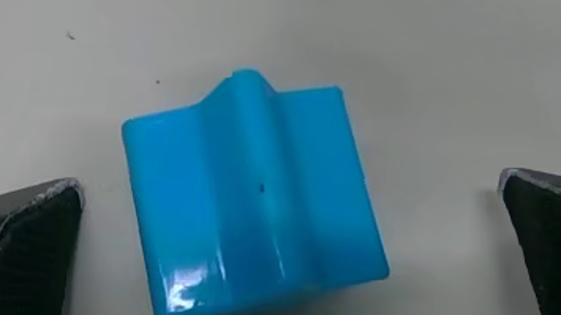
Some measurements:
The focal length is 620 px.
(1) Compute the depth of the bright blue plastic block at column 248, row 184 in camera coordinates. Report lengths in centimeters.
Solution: 7.9
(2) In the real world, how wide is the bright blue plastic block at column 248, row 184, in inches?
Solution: 1.3
